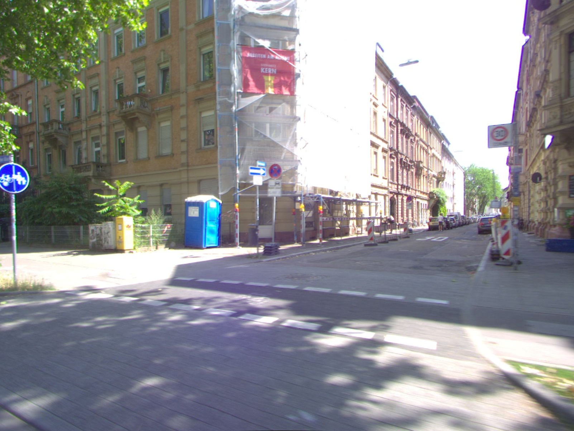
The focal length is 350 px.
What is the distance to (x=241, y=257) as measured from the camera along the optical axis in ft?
41.6

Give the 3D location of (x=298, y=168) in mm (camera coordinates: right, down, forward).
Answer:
(554, -2189, 17289)

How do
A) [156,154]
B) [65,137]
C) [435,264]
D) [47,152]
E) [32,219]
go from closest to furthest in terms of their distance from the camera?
[435,264] → [32,219] → [156,154] → [65,137] → [47,152]

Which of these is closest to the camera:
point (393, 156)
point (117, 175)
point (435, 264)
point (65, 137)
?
point (435, 264)

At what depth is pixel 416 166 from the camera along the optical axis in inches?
1898

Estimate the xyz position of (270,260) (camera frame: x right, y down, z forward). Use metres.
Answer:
(-0.60, 1.56, 12.50)

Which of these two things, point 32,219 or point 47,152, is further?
point 47,152

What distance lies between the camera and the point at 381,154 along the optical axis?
113 ft

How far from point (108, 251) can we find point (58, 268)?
11.3 feet

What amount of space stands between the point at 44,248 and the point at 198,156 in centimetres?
868

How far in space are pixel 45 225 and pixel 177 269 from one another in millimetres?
12525

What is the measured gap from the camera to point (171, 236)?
50.4 ft

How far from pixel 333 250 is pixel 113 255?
387 inches

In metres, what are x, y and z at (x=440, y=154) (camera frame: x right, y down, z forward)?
(29.05, -11.11, 67.72)

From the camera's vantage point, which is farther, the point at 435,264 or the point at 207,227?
the point at 207,227

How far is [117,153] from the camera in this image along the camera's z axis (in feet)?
79.7

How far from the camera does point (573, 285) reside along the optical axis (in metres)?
7.14

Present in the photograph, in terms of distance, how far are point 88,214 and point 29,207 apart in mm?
4181

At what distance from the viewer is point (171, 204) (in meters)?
21.7

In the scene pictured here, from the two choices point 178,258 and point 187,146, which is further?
point 187,146

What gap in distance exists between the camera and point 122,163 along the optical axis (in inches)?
937

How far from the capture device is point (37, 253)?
1387 centimetres

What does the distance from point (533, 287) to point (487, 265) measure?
3.66 m
